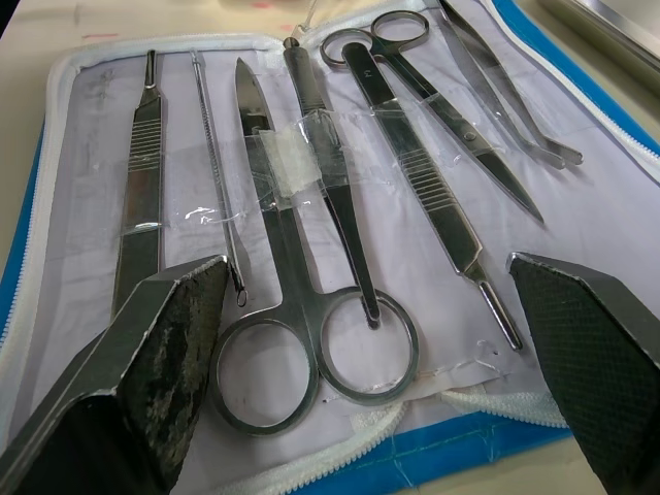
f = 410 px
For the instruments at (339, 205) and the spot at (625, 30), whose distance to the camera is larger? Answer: spot at (625, 30)
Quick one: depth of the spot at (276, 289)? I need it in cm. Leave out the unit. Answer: 10.2
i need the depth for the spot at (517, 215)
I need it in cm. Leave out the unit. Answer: 11.2
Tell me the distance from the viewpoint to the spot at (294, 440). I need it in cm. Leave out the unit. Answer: 8.3
